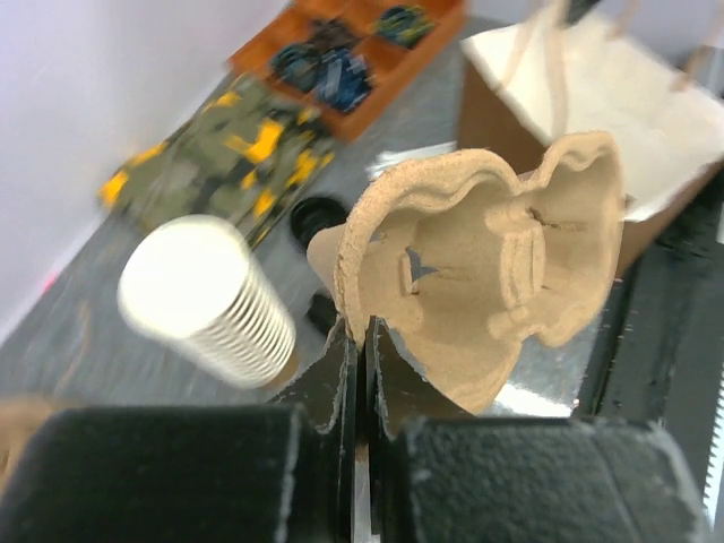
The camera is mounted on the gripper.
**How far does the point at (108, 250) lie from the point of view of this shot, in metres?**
Roughly 0.651 metres from the viewpoint.

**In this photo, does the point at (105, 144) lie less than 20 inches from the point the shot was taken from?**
No

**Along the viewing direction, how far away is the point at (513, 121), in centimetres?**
Estimated at 36.5 centimetres.

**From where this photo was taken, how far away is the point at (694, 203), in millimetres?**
It's 593 millimetres away.

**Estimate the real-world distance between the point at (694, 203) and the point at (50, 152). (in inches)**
My estimate is 34.0 inches.

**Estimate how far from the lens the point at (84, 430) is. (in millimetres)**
Depth: 33 millimetres.

